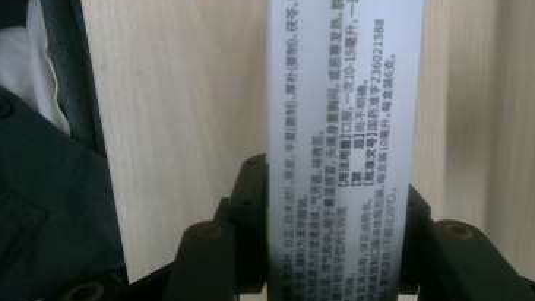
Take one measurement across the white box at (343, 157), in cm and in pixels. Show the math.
Real size ≈ 3.1 cm
Endpoints: (266, 156), (411, 158)
Apparent size = √((411 - 266)² + (158 - 156)²) = 145 px
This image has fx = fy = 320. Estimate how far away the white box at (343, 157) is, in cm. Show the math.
Depth = focal length × real size / apparent size = 320 × 3.1 / 145 = 6.8 cm
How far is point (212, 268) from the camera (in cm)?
6.1
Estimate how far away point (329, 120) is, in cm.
6.5
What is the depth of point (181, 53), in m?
0.15
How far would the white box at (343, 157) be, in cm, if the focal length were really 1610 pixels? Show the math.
Depth = focal length × real size / apparent size = 1610 × 3.1 / 145 = 34.4 cm
